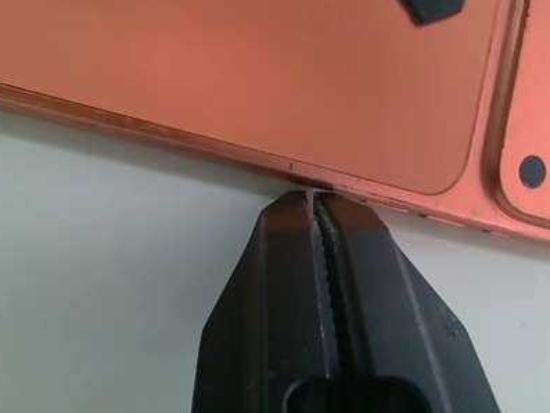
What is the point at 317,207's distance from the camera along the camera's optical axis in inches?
3.20

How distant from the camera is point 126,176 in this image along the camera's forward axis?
9.3 cm

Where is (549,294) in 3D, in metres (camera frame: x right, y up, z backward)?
(0.060, -0.019, -0.122)

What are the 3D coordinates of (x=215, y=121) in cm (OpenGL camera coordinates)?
(-1.0, 1.4, -9.1)

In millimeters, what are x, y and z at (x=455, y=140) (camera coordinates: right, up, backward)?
(35, 13, -108)

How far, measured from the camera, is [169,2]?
0.286 feet

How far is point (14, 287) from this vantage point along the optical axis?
0.284ft

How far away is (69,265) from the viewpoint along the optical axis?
0.292 feet

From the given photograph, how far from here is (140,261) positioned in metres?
0.092

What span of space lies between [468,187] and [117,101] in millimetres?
69

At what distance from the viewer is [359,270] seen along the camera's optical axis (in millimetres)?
68

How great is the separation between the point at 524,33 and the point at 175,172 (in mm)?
77

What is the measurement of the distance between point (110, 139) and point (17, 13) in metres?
0.024

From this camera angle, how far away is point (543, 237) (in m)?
0.116

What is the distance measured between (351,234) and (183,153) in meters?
0.037

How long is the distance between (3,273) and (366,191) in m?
0.062

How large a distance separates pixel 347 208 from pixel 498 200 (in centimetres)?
4.6

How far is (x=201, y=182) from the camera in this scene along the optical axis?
97 millimetres
